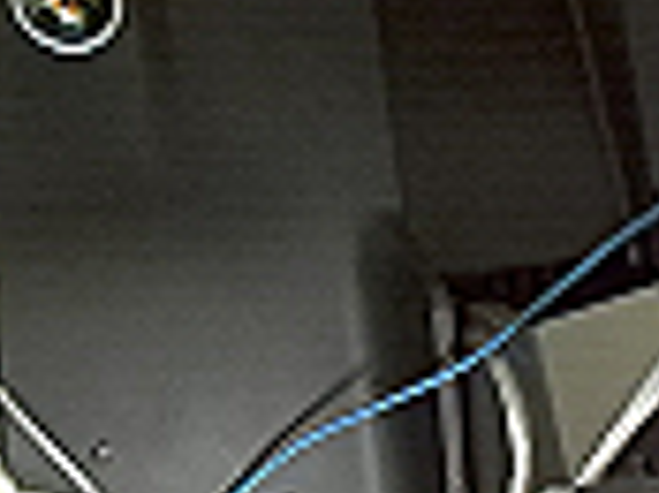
- what is distance of the surface at column 26, row 34 to the camera
I need it in m. Just the number.
= 0.365
- Give the 3D distance separating the surface at column 534, row 11 and the surface at column 329, row 79. I need it in m. Just the number.
= 0.192
- Checking: how far is the surface at column 132, row 466 from my camera right now (m)? Just the number.
= 0.364
- The surface at column 534, row 11 and the surface at column 473, row 474: which of them is farther from the lens?
= surface at column 534, row 11
- Estimate depth: the surface at column 215, row 170. I need it in m. Just the number.
= 0.386
